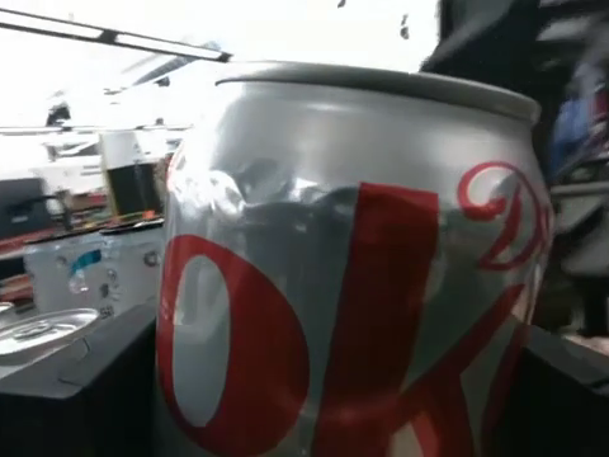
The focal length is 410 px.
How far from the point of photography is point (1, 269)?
2679mm

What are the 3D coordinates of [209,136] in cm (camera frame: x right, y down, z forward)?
(-1.5, -1.5, 6.5)

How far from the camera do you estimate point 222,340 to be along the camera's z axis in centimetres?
6.2

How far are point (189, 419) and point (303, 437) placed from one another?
0.019 meters

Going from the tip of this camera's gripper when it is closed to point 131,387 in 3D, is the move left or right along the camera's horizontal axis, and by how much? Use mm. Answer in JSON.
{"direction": "left", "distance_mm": 32}

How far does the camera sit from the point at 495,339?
0.212ft

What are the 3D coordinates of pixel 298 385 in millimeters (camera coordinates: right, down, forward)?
(-1, 23, 60)

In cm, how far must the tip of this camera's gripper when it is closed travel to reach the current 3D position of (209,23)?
421.0

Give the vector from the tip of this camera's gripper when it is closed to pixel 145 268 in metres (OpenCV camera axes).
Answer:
(-0.078, -0.001, 0.083)

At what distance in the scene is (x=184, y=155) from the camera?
68mm

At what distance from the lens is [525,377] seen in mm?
73

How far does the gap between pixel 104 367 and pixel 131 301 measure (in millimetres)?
145

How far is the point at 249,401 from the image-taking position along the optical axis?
2.40 inches

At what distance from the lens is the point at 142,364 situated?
0.075 metres

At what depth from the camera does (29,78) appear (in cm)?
394.4

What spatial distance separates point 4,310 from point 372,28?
467.8 cm

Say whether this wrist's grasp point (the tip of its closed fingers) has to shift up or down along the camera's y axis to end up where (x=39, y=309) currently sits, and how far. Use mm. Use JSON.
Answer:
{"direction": "down", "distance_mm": 31}

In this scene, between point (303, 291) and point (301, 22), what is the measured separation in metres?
4.570

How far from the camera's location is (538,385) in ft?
0.233

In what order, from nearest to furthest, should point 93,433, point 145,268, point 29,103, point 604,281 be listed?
point 93,433 < point 145,268 < point 604,281 < point 29,103

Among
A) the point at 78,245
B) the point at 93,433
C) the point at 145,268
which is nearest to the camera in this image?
the point at 93,433

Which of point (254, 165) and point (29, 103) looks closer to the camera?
point (254, 165)

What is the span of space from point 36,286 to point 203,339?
0.774 feet

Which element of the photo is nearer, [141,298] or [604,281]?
[141,298]

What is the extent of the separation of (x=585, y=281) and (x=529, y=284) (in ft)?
2.901

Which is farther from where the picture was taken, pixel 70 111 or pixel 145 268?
pixel 70 111

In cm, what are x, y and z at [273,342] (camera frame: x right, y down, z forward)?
(-0.5, 1.7, 6.0)
